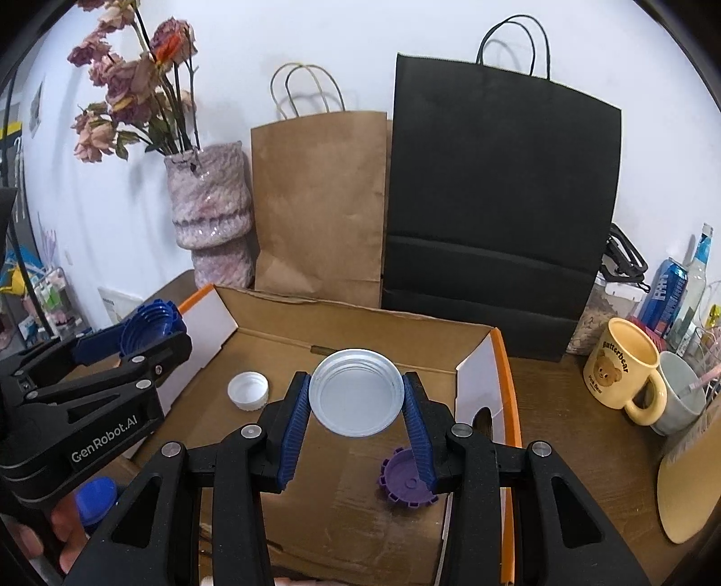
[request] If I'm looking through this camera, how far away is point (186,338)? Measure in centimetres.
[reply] 14.1 centimetres
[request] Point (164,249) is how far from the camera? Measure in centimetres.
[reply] 53.7 centimetres
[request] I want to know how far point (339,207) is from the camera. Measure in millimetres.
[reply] 319 millimetres
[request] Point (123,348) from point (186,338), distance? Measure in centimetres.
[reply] 5.5 centimetres
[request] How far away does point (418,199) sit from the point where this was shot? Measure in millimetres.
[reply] 254 millimetres
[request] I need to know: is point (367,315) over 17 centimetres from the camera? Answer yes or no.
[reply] yes
